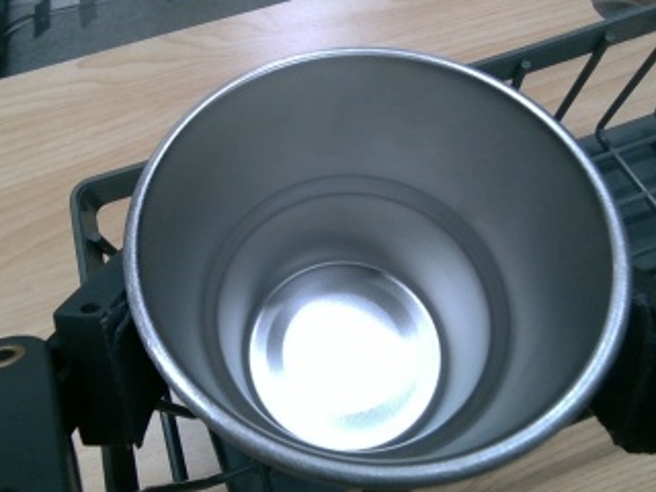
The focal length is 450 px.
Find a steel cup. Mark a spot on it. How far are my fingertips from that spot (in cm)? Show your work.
Where the fingertips would meet: pixel (349, 254), depth ≈ 11.2 cm
Steel cup: pixel (367, 269), depth ≈ 13.2 cm
Ahead = object depth - fingertip depth = 13.2 - 11.2 = 2.0 cm
Right of the fingertips ≈ 0.7 cm
Down from the fingertips ≈ 0.5 cm
Total distance = √(ahead² + right² + down²) = √(2.0² + 0.7² + 0.5²) = 2.2 cm
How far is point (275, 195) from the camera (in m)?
0.097
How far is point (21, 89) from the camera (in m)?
0.275
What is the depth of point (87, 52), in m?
1.197
